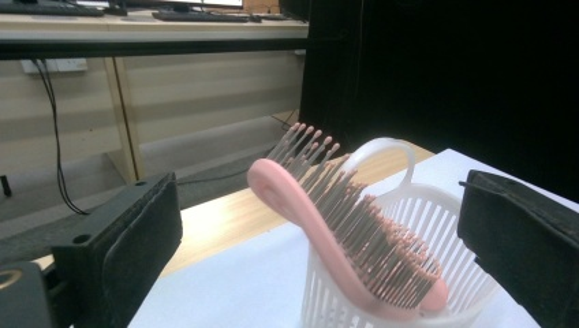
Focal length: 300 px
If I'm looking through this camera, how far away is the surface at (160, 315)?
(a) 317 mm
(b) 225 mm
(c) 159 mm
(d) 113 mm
(b) 225 mm

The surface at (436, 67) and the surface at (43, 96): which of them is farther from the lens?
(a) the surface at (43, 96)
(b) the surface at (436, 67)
(b) the surface at (436, 67)

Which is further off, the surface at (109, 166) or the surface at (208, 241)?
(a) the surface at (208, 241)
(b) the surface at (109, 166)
(b) the surface at (109, 166)

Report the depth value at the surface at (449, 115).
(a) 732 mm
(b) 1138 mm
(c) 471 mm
(b) 1138 mm

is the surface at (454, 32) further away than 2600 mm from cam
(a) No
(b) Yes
(a) No

